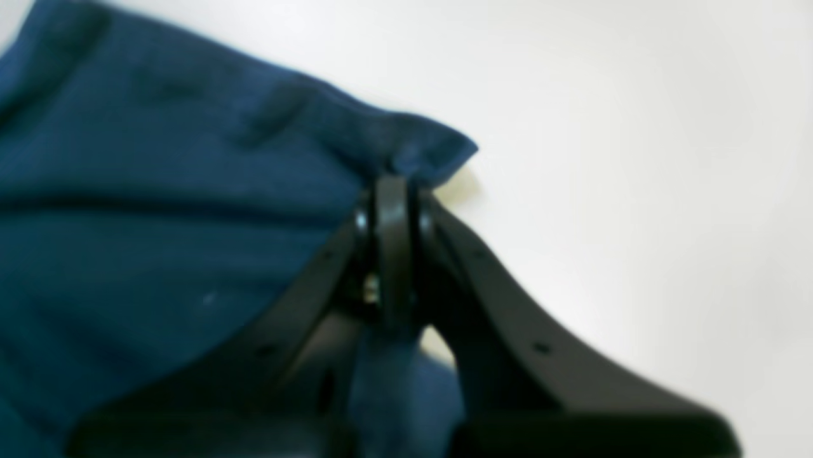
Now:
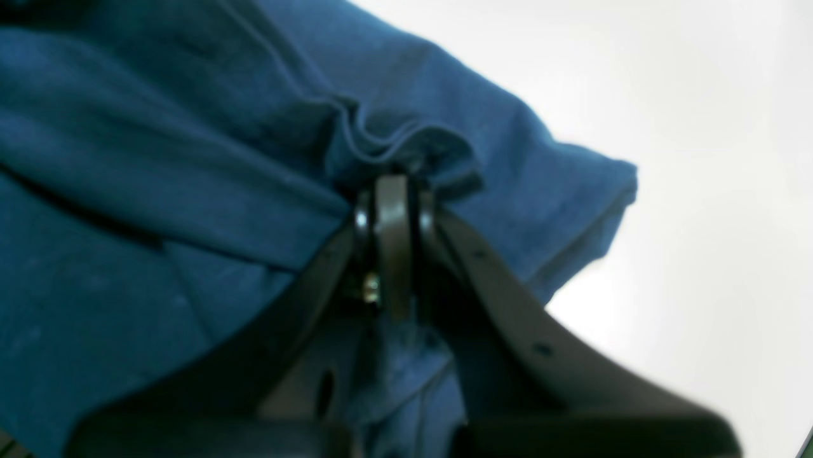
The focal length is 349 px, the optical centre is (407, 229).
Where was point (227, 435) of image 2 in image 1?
on the gripper
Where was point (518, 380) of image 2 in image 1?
on the gripper
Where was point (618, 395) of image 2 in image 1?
on the gripper
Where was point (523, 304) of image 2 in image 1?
on the gripper
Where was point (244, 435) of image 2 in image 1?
on the gripper
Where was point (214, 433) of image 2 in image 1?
on the gripper
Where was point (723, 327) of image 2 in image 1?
out of view
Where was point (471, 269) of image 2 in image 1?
on the gripper
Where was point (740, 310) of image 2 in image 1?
out of view
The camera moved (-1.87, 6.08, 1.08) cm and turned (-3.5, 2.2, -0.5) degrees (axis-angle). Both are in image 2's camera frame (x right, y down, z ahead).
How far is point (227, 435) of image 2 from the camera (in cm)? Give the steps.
Same point in image 1: it moves with the camera, so can't triangulate
Estimated depth ≈ 3.5 cm
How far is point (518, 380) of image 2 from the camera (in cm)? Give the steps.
Same point in image 1: it moves with the camera, so can't triangulate
Estimated depth ≈ 5.6 cm
